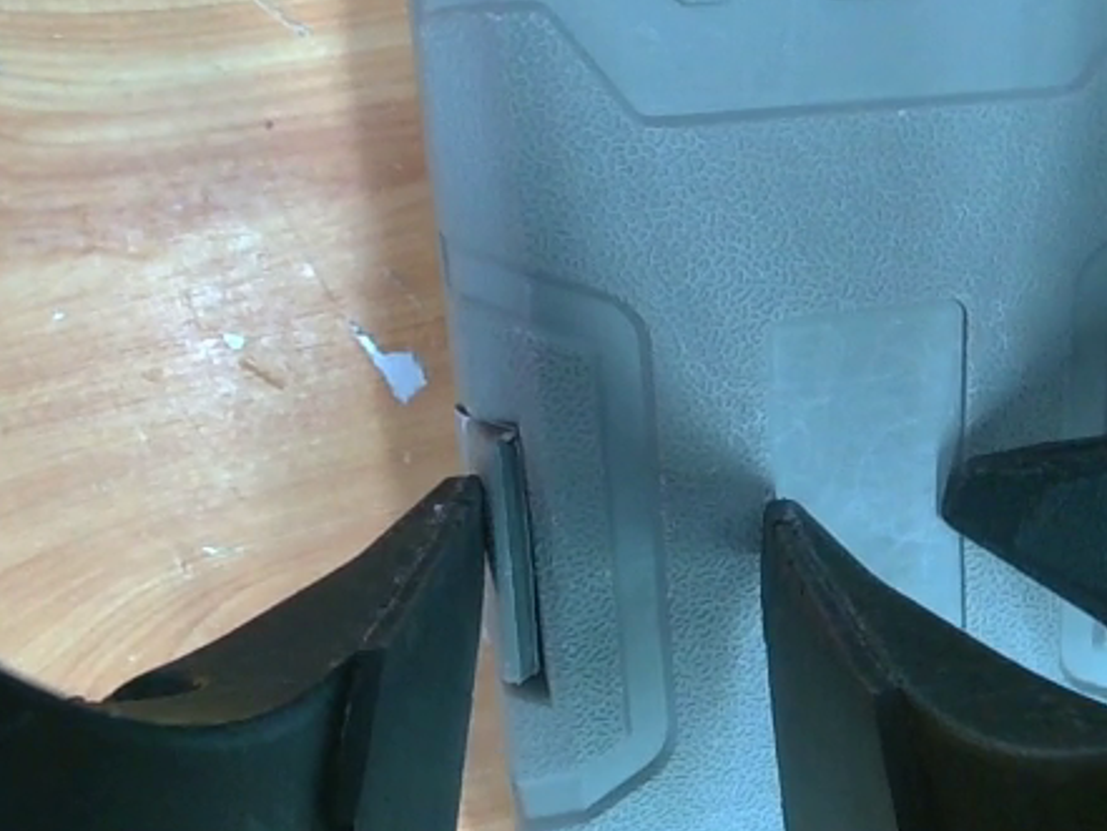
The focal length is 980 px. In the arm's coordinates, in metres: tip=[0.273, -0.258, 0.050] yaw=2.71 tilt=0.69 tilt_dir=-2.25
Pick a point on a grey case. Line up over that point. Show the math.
Grey case: pixel (819, 109)
Where the gripper would land: (625, 517)
Gap right in the picture ≈ 0.024 m
Gap up in the picture ≈ 0.061 m
Picture right, in the arm's axes = (cos(yaw), sin(yaw)) = (cos(2.71), sin(2.71)) = (-0.908, 0.418)
Picture up, in the arm's axes = (-sin(yaw), cos(yaw)) = (-0.418, -0.908)
Move = gap right × picture right + gap up × picture up = 0.024 × (-0.908, 0.418) + 0.061 × (-0.418, -0.908) = (-0.047, -0.045) m
Target = tip + move = (0.273, -0.258) + (-0.047, -0.045) = (0.226, -0.303) m
Length of the move = √((-0.047)² + (-0.045)²) = 0.065 m
Lined up already (within 0.02 m)? 0.065 ≥ 0.02, so no
